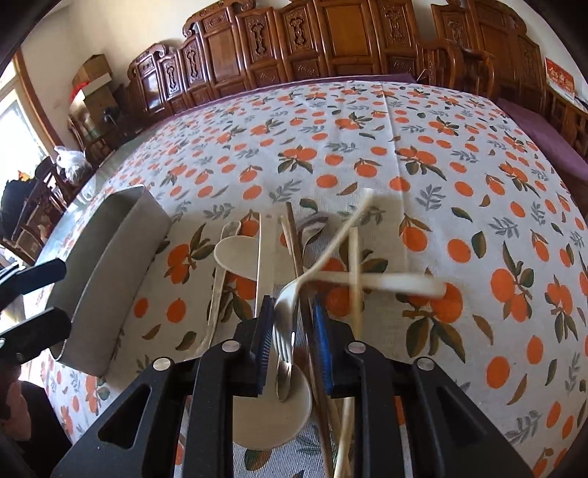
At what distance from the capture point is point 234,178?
0.252m

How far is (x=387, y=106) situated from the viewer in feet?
0.975

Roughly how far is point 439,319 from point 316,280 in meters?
0.085

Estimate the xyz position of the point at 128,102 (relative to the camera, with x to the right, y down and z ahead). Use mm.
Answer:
(-1430, -1265, 1256)

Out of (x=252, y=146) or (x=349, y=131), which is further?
(x=252, y=146)

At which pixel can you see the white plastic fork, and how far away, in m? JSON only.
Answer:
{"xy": [290, 309], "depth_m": 0.115}

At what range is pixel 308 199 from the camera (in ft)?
0.657

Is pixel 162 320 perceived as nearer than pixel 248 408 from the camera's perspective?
No

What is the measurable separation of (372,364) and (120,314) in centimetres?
21.6

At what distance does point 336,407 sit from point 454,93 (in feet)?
1.969

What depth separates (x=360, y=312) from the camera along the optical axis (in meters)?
0.130

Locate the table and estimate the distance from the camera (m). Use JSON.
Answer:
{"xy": [423, 121], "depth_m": 0.251}

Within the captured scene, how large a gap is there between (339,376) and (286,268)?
9.1 cm

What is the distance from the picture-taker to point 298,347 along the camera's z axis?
4.82 inches

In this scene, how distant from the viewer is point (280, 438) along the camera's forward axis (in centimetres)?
9.3

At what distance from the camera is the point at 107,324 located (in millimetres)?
146

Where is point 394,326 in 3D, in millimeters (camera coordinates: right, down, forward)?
(61, 47, 120)

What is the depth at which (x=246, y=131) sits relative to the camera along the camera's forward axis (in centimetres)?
33.5

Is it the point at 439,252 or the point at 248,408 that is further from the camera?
the point at 439,252
